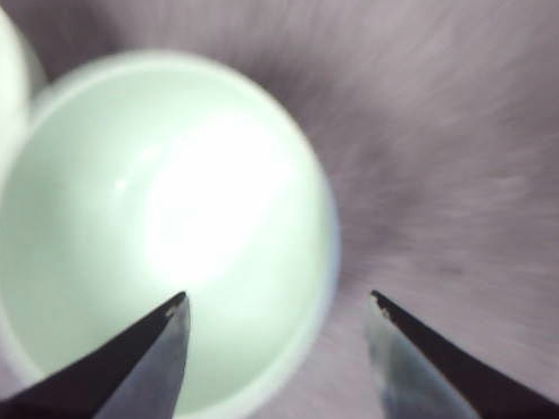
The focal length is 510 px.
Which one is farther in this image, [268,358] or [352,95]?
[352,95]

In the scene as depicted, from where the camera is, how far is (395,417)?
4.34 inches

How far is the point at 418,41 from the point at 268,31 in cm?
7.2

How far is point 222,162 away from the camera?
24.3 cm

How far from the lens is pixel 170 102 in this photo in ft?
0.72

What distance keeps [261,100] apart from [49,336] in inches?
5.00

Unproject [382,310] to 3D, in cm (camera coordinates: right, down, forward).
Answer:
(2.4, 2.4, 11.9)

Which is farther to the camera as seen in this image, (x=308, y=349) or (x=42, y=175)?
(x=308, y=349)

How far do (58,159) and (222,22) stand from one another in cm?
10.5

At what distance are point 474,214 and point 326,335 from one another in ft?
0.29

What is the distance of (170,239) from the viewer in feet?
0.82

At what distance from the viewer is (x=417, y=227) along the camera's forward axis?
0.772ft

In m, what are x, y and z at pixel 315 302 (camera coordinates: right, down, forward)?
(0.013, 0.034, 0.189)

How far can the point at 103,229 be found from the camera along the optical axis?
243 millimetres

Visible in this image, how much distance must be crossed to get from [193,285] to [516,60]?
0.595 feet

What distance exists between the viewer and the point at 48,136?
0.21 metres

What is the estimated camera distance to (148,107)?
0.727 feet

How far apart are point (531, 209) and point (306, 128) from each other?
10.8 cm

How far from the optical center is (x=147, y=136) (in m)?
0.23

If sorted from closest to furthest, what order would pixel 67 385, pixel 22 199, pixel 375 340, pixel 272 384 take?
pixel 67 385 → pixel 375 340 → pixel 272 384 → pixel 22 199

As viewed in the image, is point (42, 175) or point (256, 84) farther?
point (256, 84)

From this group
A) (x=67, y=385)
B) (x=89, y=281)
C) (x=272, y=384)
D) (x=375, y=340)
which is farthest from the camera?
(x=89, y=281)

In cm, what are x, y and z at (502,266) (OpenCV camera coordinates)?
(9.9, 2.5, 22.7)
